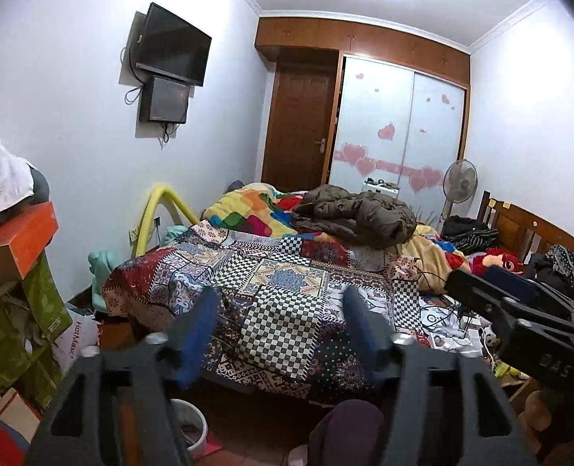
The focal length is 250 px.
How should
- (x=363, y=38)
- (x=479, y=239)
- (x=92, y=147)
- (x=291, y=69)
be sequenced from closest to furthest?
(x=92, y=147) → (x=479, y=239) → (x=363, y=38) → (x=291, y=69)

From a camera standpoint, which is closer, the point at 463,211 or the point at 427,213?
the point at 463,211

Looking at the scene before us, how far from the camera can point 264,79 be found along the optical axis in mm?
2770

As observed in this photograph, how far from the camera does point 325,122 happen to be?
2.947m

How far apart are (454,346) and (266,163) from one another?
10.381 feet

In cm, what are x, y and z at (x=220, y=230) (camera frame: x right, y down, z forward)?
(-31.9, -1.4, 114.4)

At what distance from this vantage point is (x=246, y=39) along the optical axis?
198.5 centimetres

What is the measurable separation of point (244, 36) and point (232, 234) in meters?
2.232

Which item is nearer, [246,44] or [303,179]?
[246,44]

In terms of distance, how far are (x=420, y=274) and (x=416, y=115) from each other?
81.75 inches

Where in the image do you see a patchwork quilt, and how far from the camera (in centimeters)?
(280,283), 75.3 centimeters

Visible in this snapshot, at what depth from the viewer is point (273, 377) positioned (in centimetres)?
55.9

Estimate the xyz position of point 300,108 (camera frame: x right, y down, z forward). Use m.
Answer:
(0.191, -1.646, 2.958)

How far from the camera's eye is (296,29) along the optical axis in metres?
2.045

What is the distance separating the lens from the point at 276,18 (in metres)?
2.032

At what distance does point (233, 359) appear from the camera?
58.6 cm

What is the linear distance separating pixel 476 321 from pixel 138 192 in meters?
1.852

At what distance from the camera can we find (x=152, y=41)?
2.910ft
